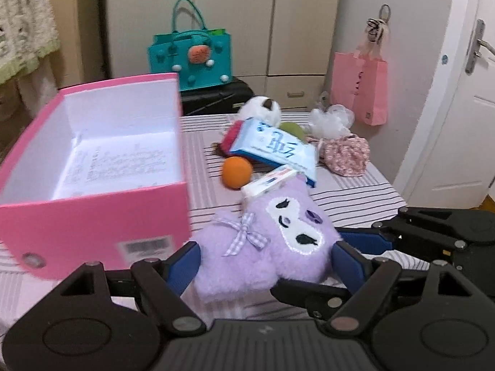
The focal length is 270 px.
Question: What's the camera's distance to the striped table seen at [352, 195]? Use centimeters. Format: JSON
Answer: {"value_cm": 37.1}

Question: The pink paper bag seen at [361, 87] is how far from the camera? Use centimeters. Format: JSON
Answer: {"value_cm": 100.9}

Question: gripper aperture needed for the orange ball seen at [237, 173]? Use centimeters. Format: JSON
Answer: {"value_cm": 3.9}

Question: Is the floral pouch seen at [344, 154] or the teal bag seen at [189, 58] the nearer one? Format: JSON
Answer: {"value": "floral pouch"}

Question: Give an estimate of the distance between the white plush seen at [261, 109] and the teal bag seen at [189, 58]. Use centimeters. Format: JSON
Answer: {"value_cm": 57.6}

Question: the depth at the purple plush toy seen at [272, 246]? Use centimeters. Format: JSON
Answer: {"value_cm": 15.2}

